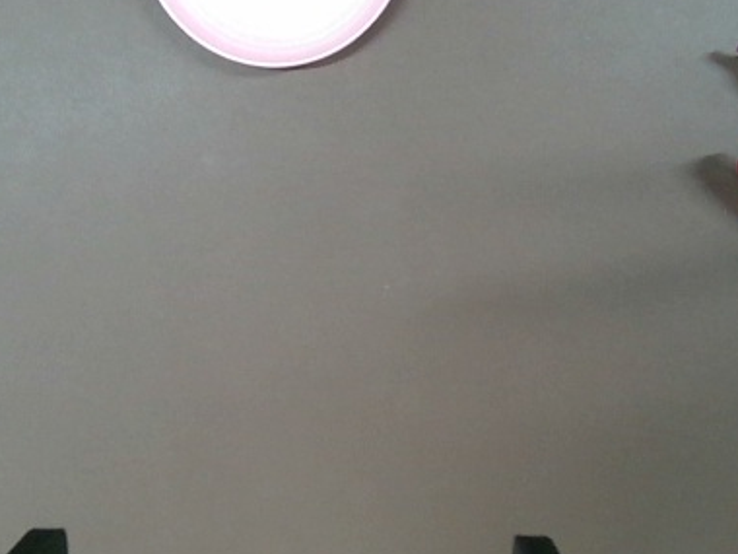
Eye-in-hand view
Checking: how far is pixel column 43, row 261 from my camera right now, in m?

0.612 m

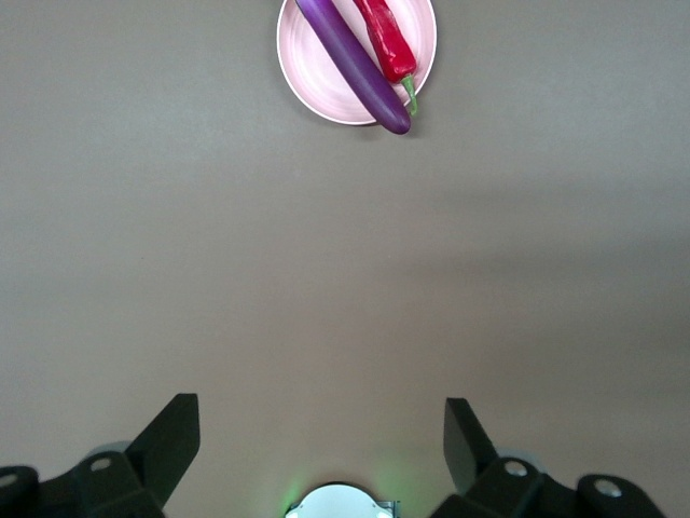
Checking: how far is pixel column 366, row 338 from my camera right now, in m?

0.650 m

